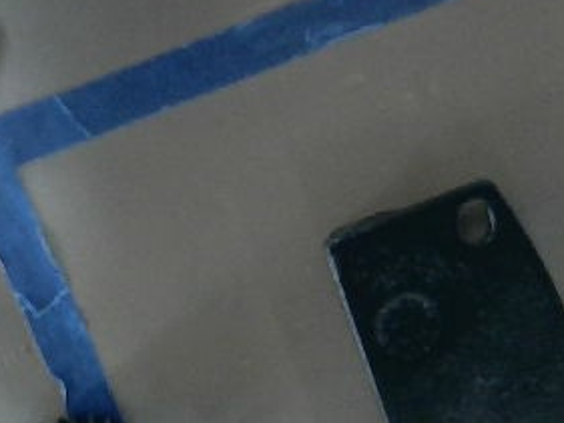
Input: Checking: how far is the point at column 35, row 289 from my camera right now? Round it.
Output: Approximately 7 in
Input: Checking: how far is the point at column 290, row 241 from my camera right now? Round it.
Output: Approximately 7 in
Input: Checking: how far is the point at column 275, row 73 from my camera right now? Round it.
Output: Approximately 7 in
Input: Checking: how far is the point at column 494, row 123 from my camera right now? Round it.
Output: Approximately 7 in
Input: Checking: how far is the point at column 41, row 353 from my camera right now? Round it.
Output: Approximately 7 in
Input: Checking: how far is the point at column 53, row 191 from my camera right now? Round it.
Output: Approximately 7 in
